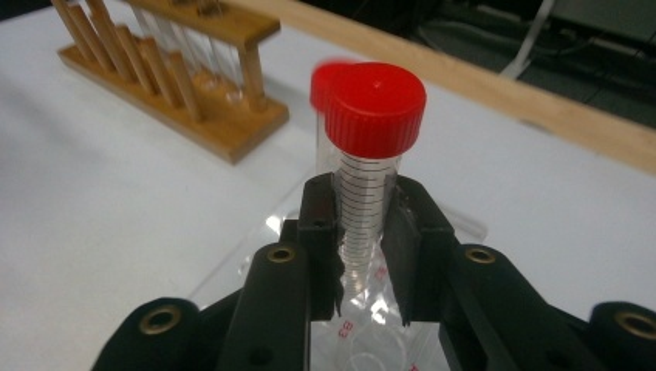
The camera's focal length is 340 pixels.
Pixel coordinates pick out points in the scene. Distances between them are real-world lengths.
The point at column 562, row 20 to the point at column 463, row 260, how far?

Approximately 6.8 ft

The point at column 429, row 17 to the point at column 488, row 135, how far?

Approximately 5.6 ft

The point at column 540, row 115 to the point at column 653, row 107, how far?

Approximately 4.9 ft

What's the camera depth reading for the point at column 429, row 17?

Approximately 5.6 ft

